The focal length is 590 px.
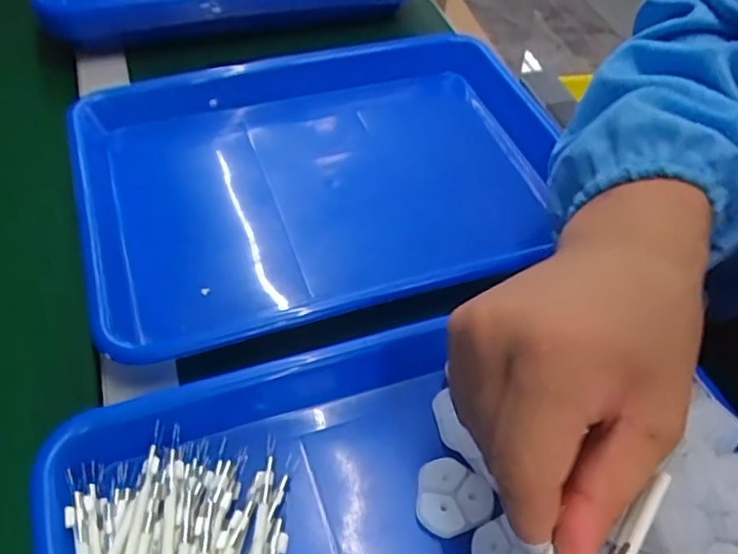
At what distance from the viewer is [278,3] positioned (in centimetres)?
52.1

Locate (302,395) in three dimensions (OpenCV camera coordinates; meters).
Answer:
(-0.036, 0.063, 0.307)

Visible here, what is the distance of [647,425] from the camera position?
7.93 inches

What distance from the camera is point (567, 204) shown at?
30.3 cm

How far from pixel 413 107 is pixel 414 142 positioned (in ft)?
0.158

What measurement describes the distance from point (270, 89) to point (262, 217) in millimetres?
128

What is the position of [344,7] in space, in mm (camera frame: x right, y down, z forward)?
(-24, -241, 558)

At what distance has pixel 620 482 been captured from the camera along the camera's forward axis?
0.200 m

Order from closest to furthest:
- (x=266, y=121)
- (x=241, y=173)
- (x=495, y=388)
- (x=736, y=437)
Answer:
(x=495, y=388) < (x=736, y=437) < (x=241, y=173) < (x=266, y=121)

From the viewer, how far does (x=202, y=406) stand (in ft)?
0.941

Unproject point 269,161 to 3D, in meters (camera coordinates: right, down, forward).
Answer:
(-0.075, -0.085, 0.447)

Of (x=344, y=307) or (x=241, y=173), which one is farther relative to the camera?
(x=241, y=173)

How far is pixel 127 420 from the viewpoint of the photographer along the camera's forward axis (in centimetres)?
27.5

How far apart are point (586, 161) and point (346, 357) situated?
0.496 feet

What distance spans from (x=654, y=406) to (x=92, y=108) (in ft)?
1.334

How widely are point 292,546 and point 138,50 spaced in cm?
45.3

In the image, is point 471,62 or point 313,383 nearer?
point 313,383

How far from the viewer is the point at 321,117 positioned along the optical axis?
0.491 m

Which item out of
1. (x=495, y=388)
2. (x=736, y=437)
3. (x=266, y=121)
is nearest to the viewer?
(x=495, y=388)

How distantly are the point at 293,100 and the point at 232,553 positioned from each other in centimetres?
35.3

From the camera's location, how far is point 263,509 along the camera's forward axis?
10.43 inches

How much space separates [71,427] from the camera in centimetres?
26.7
